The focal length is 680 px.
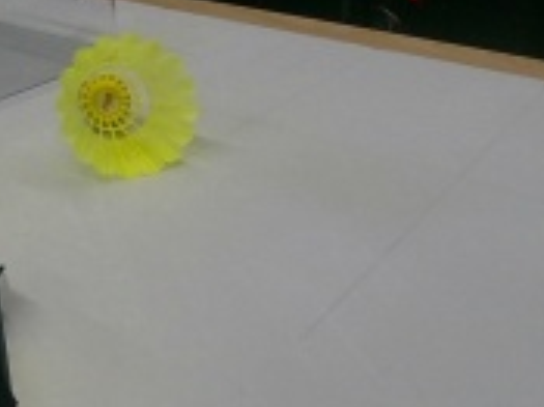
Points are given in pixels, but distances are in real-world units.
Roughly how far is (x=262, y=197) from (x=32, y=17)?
7.50 inches

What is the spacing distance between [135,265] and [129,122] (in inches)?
3.86

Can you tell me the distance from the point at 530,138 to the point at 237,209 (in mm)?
166

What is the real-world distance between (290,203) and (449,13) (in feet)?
5.49

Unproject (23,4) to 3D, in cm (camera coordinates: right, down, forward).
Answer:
(-13.8, -11.0, 38.6)

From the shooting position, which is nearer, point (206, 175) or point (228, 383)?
point (228, 383)

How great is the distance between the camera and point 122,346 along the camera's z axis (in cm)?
21.8

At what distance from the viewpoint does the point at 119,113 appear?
0.33 metres

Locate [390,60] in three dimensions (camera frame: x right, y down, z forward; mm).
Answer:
(79, -95, 460)

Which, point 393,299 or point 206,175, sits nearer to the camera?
point 393,299

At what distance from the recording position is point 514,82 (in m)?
0.42

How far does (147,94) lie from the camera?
33.0 cm

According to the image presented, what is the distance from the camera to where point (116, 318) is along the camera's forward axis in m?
0.23

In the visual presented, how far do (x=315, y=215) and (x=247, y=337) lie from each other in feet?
0.27

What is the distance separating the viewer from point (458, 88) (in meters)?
0.41

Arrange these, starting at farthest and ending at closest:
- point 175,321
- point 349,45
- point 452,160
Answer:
1. point 349,45
2. point 452,160
3. point 175,321

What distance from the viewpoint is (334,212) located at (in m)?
0.29

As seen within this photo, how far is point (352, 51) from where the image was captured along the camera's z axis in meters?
0.48

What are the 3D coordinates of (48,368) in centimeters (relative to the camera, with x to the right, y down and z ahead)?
(-7.0, 5.2, 20.9)

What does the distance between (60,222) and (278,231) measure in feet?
0.30

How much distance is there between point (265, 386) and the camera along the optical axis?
0.663 feet

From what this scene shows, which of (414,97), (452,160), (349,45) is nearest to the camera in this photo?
(452,160)

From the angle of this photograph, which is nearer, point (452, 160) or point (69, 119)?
point (69, 119)
